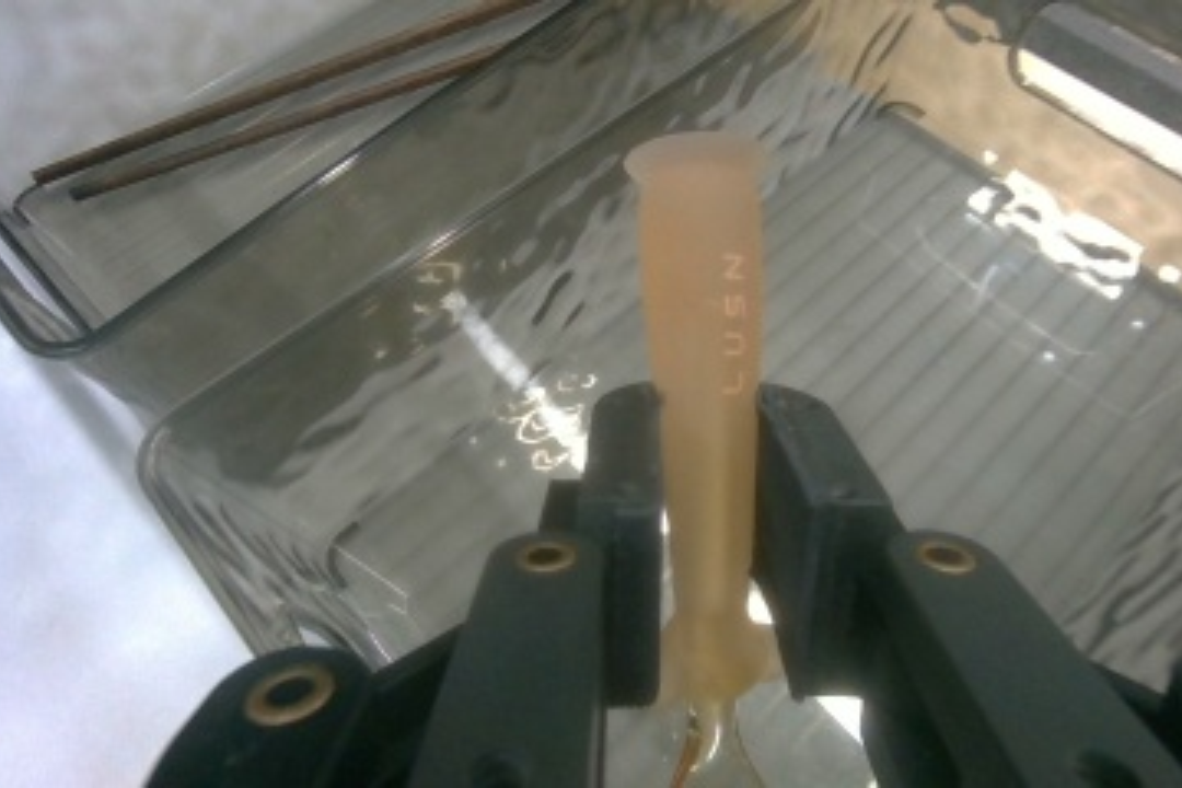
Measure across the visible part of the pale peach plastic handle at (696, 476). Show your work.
Physical span ~ 6.7 cm
Edge pixels: (694, 136), (698, 701)
Apparent span = sqrt((698 - 694)**2 + (701 - 136)**2) = 565 px
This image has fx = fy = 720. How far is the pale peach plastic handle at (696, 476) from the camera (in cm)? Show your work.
Distance from the camera = focal length * physical span / apparent span = 720 * 6.7 / 565 = 8.5 cm
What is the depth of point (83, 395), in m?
0.21
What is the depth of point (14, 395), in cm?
21.5
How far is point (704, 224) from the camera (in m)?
0.08
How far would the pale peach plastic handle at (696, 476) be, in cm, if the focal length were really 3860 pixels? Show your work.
Distance from the camera = focal length * physical span / apparent span = 3860 * 6.7 / 565 = 45.8 cm
